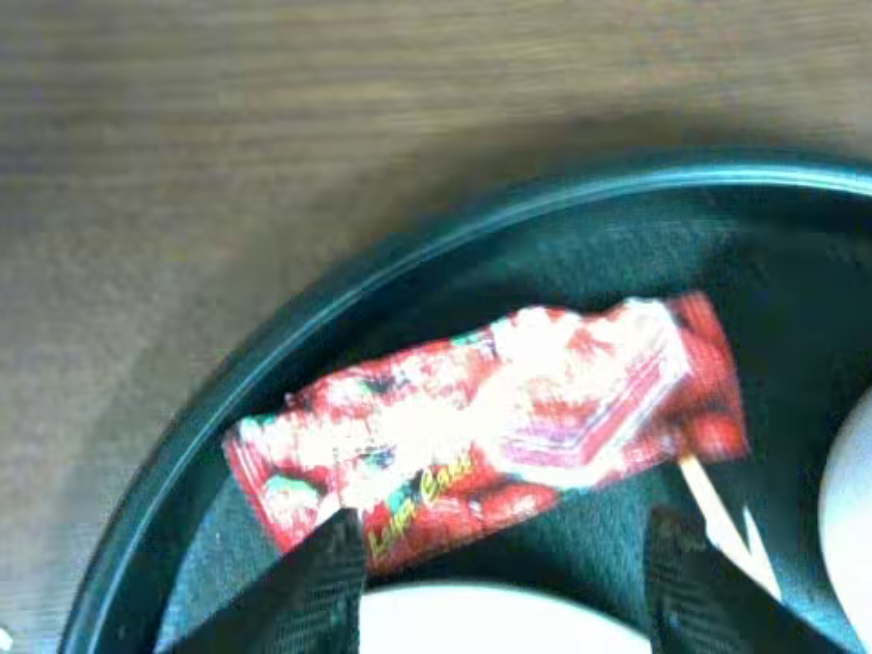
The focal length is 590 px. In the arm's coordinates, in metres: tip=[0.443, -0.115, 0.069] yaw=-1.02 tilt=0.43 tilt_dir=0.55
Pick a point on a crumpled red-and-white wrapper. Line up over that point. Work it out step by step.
Crumpled red-and-white wrapper: pixel (493, 431)
Spot straight below the gripper: (505, 450)
Gap right in the image ≈ -0.004 m
Gap up in the image ≈ 0.005 m
Image right, in the arm's axes = (cos(yaw), sin(yaw)) = (cos(-1.02), sin(-1.02)) = (0.523, -0.852)
Image up, in the arm's axes = (-sin(yaw), cos(yaw)) = (0.852, 0.523)
Move = gap right * image right + gap up * image up = -0.004 * (0.523, -0.852) + 0.005 * (0.852, 0.523) = (0.002, 0.006) m
New position = tip + move = (0.443, -0.115) + (0.002, 0.006) = (0.445, -0.109) m
Length of the move = sqrt(0.002^2 + 0.006^2) = 0.006 m
Already lined up (within 0.02 m)? 0.006 < 0.02, so yes
